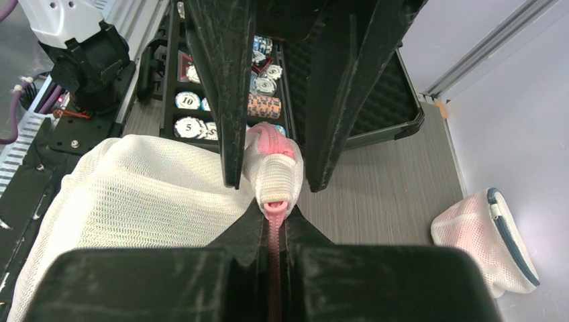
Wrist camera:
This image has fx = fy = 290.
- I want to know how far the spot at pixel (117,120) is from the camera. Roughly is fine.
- Somewhere near 47 cm.
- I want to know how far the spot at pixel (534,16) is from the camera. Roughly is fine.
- Somewhere near 59 cm.
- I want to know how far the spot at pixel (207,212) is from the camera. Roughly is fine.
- Somewhere near 14 cm.
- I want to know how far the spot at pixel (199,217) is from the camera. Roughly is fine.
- Somewhere near 14 cm.
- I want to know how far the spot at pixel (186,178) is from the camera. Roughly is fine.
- Somewhere near 15 cm.
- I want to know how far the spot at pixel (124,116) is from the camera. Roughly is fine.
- Somewhere near 48 cm.
